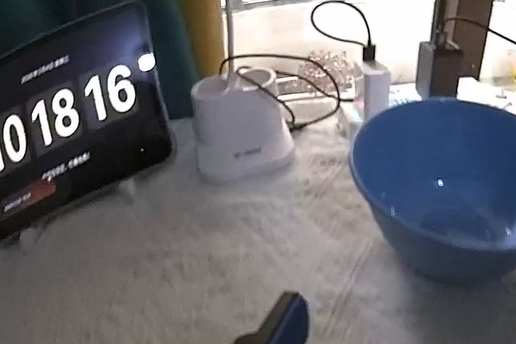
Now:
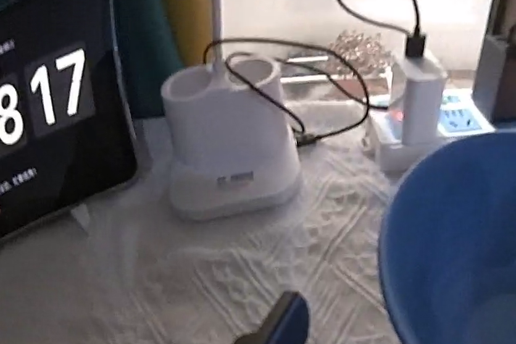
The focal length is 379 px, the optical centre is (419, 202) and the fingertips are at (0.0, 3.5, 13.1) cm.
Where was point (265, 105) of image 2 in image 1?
[267, 100]
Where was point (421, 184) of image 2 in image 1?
[371, 136]
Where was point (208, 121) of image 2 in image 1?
[227, 113]
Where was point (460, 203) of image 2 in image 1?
[400, 145]
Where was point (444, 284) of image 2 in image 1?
[394, 198]
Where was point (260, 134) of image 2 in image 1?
[265, 120]
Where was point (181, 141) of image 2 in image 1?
[205, 129]
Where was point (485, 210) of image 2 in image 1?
[418, 150]
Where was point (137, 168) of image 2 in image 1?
[171, 151]
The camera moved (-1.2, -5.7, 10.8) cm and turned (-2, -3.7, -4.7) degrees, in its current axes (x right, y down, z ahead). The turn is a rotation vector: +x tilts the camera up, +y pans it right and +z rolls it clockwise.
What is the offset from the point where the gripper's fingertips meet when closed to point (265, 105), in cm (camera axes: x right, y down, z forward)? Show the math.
Same point in image 1: (267, 100)
Lens distortion: too large to triangulate
Estimated depth ≈ 23.9 cm
Right of the camera ≈ -10.5 cm
Down from the camera ≈ -6.6 cm
From the fingertips = (right, down, depth) - fingertips = (-10.5, -6.6, 23.9) - (0.0, 3.5, 13.1) = (-10.5, -10.1, 10.8) cm
Between the fingers? no
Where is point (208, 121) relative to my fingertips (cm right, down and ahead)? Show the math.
Same point in image 1: (227, 113)
Lens distortion: noticeable, but triangulation still works here
With the camera's turn undone = (227, 113) rotated by (2, 3.7, 4.7) degrees = (263, 88)
Shift in x = 263 - 208 = 55 px
Pixels from centre = 263 - 419 = -156 px
Depth = (focal length * move right - pixels from centre * move ahead) / shift = (379 * (-1.2) - (-156) * 10.8) / 55 = (-454.8 - (-1684.8)) / 55 = 1230 / 55 = 22.4 cm
Right of the camera ≈ -14.2 cm
Down from the camera ≈ -5.4 cm
From the fingertips = (right, down, depth) - fingertips = (-14.2, -5.4, 22.4) - (0.0, 3.5, 13.1) = (-14.2, -8.9, 9.3) cm
Between the fingers? no
